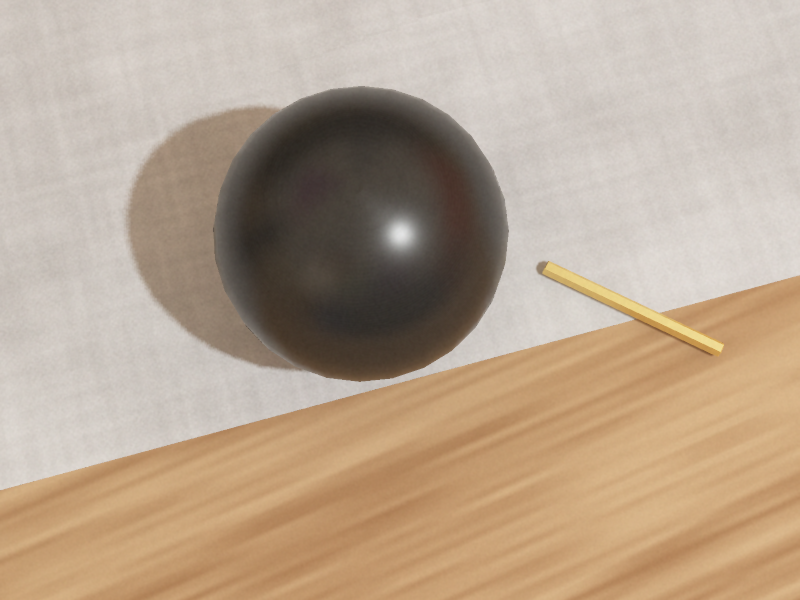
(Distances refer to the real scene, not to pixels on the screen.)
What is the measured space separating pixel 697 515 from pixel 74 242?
0.560 ft

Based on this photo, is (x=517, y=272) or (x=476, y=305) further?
(x=517, y=272)

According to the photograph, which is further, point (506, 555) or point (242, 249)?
point (506, 555)

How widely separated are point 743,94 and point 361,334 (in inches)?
5.32

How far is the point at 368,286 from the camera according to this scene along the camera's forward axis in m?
0.24

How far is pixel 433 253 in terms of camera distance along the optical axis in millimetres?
242

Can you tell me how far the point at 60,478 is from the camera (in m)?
0.29

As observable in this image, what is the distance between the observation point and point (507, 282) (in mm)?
303

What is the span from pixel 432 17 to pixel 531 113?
0.04 meters

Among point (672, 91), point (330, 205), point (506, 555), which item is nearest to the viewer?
point (330, 205)

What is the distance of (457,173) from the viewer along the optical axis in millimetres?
248

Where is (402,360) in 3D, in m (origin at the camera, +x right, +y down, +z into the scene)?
(0.001, 0.013, 0.256)

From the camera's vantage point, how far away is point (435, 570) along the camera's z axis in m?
0.29

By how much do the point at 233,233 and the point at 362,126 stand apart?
3.5 centimetres

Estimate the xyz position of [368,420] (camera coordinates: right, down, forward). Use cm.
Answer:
(-0.8, 3.0, 29.5)

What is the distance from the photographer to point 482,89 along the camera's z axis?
0.32m

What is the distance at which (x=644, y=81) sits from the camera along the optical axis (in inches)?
12.42

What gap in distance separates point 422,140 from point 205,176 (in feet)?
0.28

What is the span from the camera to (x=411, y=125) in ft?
0.81

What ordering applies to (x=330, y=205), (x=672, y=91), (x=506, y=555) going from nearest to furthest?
1. (x=330, y=205)
2. (x=506, y=555)
3. (x=672, y=91)

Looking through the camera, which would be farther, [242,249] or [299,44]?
[299,44]

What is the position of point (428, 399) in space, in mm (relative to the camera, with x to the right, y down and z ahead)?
(7, 25, 296)

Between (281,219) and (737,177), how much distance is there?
0.431ft
